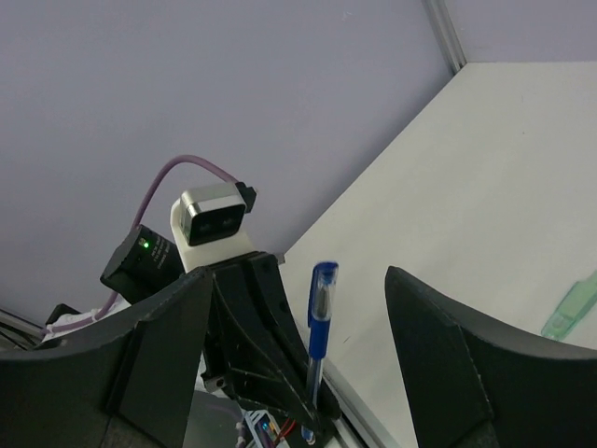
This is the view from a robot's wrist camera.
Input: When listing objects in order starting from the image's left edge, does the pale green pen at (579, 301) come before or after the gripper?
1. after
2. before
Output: 1
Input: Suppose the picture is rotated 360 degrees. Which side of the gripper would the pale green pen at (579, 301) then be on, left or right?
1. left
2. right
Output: 2
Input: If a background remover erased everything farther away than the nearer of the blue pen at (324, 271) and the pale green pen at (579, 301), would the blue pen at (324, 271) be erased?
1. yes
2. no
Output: 2
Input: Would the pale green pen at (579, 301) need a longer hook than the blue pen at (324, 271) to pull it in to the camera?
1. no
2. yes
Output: 2
